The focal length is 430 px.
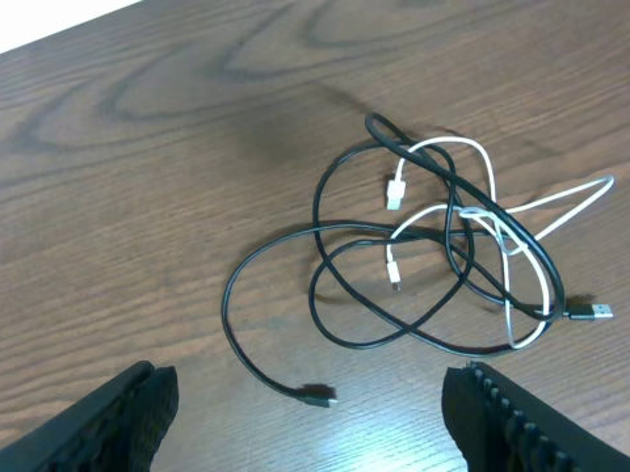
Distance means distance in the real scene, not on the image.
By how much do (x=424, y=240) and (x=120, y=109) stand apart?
309 millimetres

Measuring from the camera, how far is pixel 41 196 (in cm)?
38.9

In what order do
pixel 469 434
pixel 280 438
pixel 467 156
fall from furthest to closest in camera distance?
1. pixel 467 156
2. pixel 280 438
3. pixel 469 434

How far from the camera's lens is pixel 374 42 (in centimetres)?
40.9

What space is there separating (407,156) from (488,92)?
0.358ft

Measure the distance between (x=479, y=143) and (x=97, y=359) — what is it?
0.39m

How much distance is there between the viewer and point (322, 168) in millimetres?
386

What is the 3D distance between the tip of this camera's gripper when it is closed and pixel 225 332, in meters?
0.28

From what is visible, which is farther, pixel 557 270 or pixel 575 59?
pixel 575 59

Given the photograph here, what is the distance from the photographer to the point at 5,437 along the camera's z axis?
34.9 cm

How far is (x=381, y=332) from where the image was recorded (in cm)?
35.8

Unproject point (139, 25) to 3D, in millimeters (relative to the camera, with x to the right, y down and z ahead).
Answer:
(-174, -209, 420)

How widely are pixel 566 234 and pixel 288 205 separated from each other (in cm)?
24.3

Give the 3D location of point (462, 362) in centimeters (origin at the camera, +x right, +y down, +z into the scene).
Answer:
(12.1, 10.4, 35.1)

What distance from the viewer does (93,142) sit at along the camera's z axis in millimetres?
397

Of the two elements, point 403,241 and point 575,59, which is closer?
point 403,241

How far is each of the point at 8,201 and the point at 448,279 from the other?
1.325 ft

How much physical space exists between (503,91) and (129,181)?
0.36 m

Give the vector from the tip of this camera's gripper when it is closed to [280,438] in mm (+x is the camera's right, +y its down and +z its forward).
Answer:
(-27, 130, 249)

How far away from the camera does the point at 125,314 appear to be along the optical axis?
0.37 metres

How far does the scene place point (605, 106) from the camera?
15.35 inches

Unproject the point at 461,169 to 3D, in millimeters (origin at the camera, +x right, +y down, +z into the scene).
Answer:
(131, -59, 383)

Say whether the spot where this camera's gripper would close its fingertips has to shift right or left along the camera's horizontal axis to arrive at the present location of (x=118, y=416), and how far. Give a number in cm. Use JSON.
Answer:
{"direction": "left", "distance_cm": 3.4}

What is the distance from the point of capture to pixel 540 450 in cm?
6.5

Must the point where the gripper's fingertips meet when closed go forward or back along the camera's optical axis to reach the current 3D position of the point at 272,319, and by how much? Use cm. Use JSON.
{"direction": "forward", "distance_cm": 26.7}

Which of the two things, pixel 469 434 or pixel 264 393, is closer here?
pixel 469 434

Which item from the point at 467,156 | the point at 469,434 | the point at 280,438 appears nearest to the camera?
the point at 469,434
